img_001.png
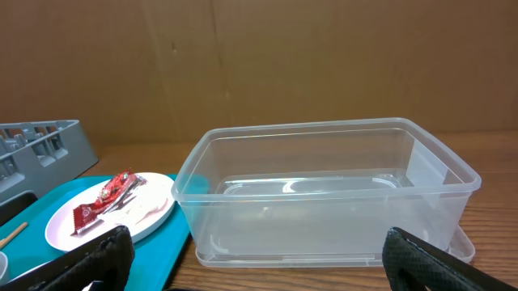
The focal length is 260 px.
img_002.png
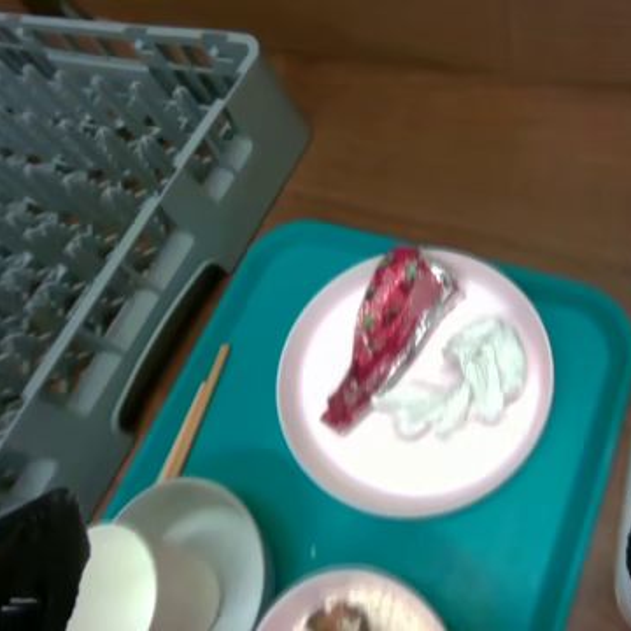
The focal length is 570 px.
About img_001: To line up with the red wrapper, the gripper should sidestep left.
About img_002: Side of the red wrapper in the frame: right.
